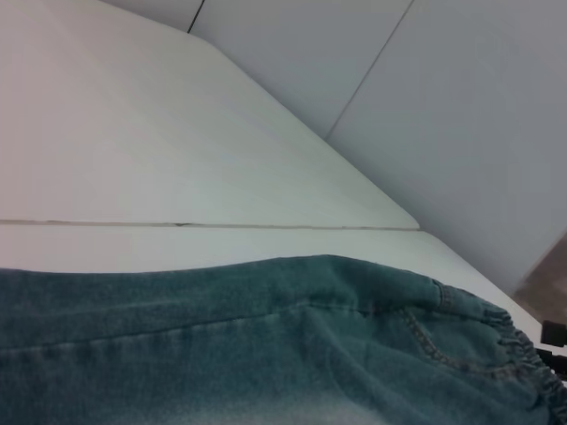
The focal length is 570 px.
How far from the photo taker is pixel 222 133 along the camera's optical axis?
712mm

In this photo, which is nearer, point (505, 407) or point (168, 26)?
point (505, 407)

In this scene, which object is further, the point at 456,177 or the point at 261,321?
the point at 456,177

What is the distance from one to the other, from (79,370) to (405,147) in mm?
712

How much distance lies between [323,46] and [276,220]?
518 millimetres

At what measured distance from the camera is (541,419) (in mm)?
466

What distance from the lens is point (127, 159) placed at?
1.673 ft

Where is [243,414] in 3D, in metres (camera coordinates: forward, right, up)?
(0.315, -0.022, -0.111)

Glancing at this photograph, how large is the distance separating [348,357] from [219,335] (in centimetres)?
10.9

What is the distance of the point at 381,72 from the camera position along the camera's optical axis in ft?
3.045

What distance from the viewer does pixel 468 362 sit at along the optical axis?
1.596 ft

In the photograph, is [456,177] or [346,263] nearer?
[346,263]

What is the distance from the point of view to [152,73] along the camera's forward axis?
2.513 ft

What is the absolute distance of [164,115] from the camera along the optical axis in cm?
65.3

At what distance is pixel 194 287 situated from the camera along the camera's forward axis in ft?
1.227

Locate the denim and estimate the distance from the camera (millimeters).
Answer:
(217, 360), 336 millimeters

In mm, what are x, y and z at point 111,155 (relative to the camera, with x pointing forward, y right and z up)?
(499, -151, 50)

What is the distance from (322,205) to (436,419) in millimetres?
325
